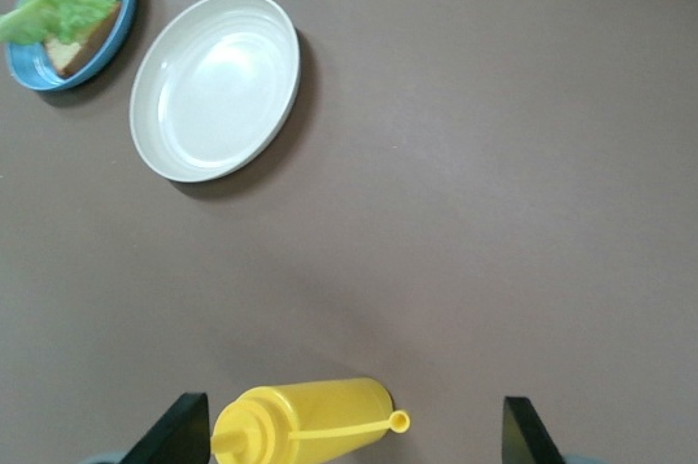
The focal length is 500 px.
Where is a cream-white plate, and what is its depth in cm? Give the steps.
Location: (216, 84)
Edge pixels: (154, 168), (277, 5)
Size in the image = sqrt((277 - 154)^2 + (168 - 5)^2) = 204 px
Actual size ≈ 19.7 cm
Distance = focal length * actual size / size in the image = 500 * 19.7 / 204 = 48.3 cm
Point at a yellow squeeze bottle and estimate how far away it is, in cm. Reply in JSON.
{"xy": [284, 430], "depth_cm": 24.9}
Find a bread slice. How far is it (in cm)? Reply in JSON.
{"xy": [72, 56], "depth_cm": 57.4}
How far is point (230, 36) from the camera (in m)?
0.509
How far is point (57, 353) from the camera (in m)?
0.507
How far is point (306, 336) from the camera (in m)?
0.412
